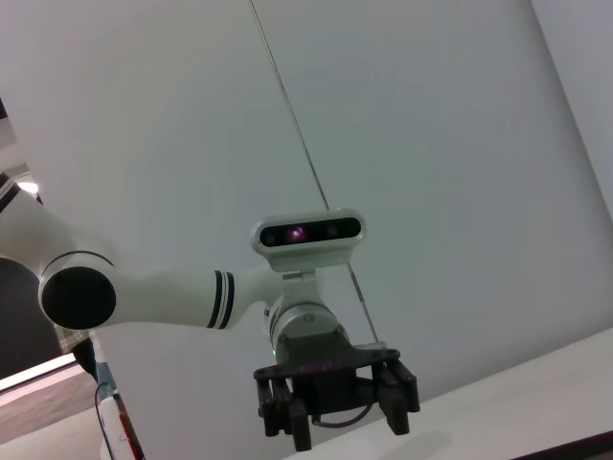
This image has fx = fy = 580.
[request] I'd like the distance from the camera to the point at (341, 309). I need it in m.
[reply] 0.899 metres
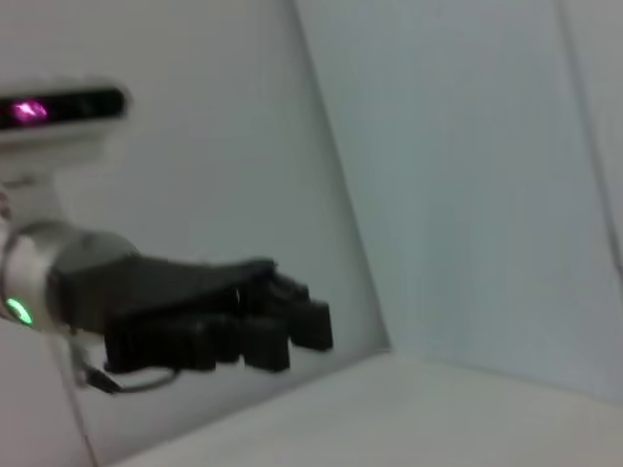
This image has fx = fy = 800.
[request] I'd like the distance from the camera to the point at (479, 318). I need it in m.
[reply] 0.845 metres
